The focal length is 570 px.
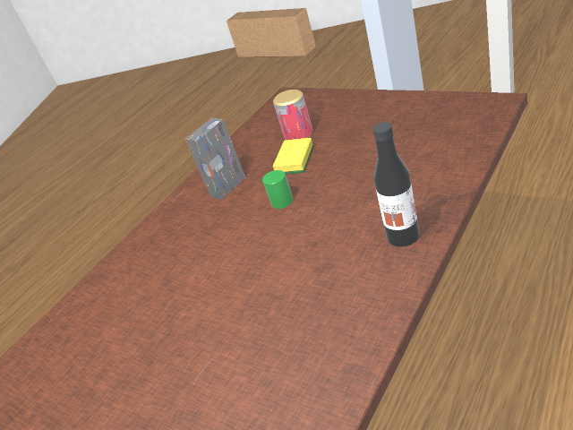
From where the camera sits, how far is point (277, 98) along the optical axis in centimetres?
137.0

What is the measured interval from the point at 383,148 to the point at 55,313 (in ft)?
2.361

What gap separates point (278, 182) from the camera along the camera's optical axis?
116.7 cm

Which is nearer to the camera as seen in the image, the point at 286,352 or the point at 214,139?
the point at 286,352

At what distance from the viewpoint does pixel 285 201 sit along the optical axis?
3.924ft

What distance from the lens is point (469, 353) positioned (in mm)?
1656

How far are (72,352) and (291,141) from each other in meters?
0.667

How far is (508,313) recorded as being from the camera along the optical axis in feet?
5.664

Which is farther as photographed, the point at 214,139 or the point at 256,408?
the point at 214,139

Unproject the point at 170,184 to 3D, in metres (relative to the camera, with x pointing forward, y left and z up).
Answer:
(2.903, 0.587, 0.157)

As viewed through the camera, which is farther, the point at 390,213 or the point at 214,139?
the point at 214,139

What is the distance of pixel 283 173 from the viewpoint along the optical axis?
1186 mm

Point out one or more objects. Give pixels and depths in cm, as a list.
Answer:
- cylinder (277, 189): 117.5 cm
- can (293, 115): 135.6 cm
- box (216, 158): 125.4 cm
- sponge (294, 156): 130.6 cm

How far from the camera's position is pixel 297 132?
1384 millimetres

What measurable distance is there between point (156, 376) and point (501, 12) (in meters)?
2.108

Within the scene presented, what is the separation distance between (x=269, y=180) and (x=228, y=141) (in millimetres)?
162

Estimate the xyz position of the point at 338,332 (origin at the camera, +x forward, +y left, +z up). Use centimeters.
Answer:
(90.1, -8.3, -18.7)

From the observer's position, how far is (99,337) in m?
1.046
